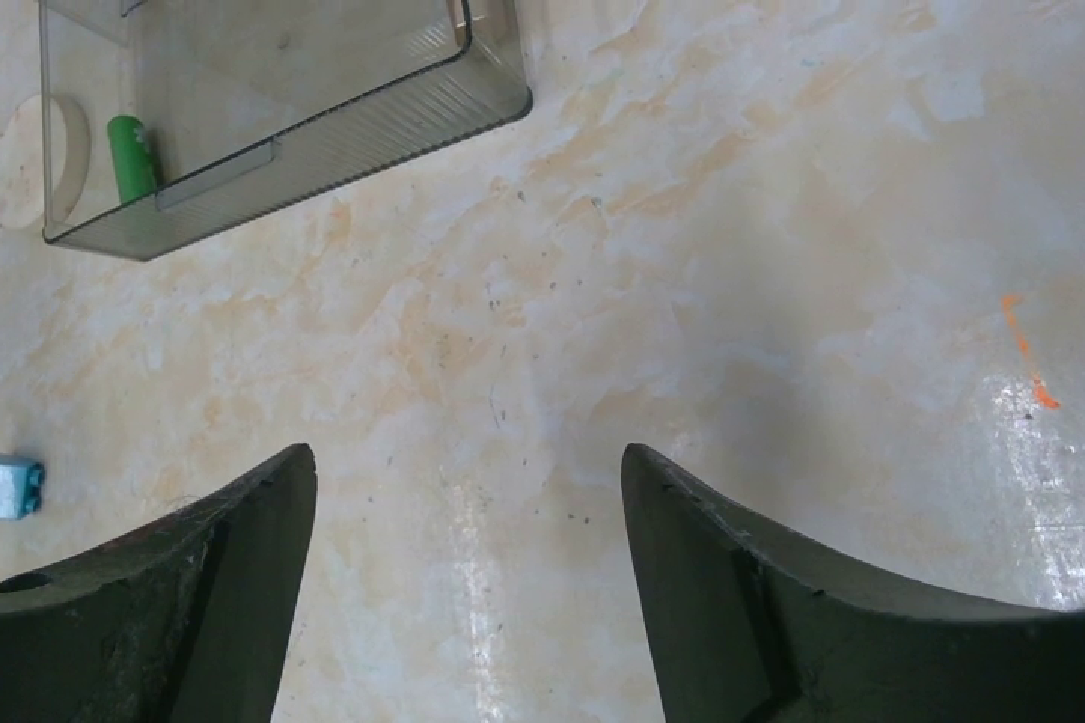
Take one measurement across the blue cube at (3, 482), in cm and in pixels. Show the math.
Physical size ≈ 3.6 cm
Endpoints: (1, 519), (6, 456)
Size in pixels = √((6 − 1)² + (519 − 456)²) = 63 px
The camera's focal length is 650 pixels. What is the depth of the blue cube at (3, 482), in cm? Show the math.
Depth = focal length × physical size ÷ size in pixels = 650 × 3.6 ÷ 63 = 37.1 cm
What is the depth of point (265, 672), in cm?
11.3
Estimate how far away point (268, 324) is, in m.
0.30
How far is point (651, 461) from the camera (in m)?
0.13
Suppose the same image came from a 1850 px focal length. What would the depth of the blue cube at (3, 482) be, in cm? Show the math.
Depth = focal length × physical size ÷ size in pixels = 1850 × 3.6 ÷ 63 = 105.7 cm
